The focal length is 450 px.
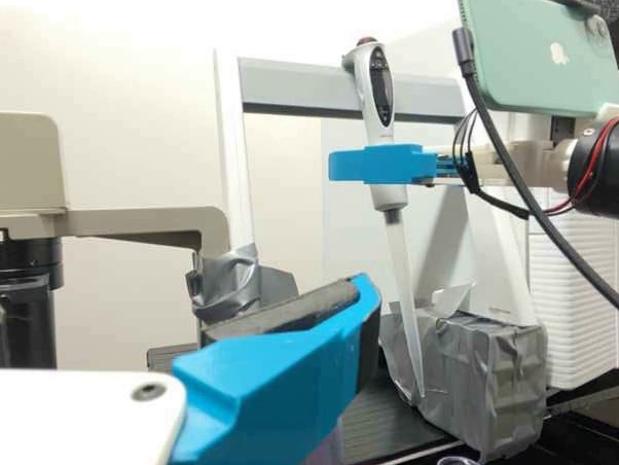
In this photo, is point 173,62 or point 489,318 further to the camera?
point 173,62

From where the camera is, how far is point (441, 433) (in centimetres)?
48.0

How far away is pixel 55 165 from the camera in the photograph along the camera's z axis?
326mm

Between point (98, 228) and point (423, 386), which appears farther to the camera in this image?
point (423, 386)

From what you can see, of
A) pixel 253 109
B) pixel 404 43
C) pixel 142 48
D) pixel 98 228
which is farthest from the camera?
pixel 142 48

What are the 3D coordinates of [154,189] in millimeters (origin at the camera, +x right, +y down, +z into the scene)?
(-347, -96, 1013)

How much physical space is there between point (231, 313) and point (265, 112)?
0.665 ft

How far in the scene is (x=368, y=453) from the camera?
442mm

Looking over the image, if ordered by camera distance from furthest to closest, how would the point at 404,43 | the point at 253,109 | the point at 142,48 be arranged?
the point at 142,48, the point at 404,43, the point at 253,109

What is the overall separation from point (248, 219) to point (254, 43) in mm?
846

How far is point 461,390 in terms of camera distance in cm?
46.0

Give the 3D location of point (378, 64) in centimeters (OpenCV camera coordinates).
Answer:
(6.7, -16.4, 43.6)

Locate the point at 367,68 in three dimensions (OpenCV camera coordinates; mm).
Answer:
(56, -159, 434)

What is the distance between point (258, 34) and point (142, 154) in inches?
16.06

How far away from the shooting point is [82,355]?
3.338 feet

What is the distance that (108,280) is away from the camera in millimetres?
1030

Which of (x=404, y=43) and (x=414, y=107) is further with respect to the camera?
(x=404, y=43)

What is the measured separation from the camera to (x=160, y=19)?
102.1 cm

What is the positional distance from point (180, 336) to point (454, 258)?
0.754 m

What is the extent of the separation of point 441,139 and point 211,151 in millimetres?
629

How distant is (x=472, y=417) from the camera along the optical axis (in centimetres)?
44.7

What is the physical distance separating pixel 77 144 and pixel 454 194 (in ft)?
2.595

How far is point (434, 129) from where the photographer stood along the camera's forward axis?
57.9cm
